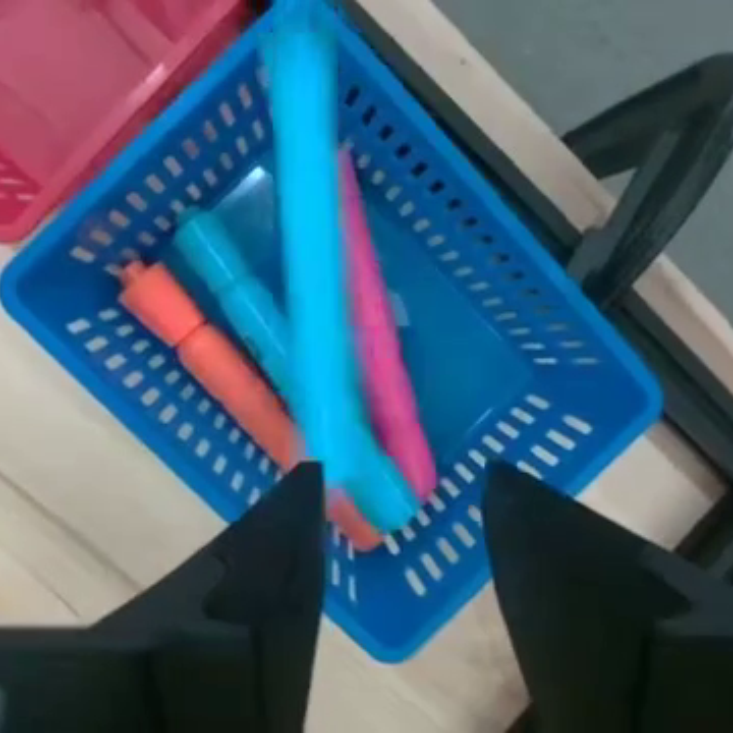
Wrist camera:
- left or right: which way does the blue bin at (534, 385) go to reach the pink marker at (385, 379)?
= left
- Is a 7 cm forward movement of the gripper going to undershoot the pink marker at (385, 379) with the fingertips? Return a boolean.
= True
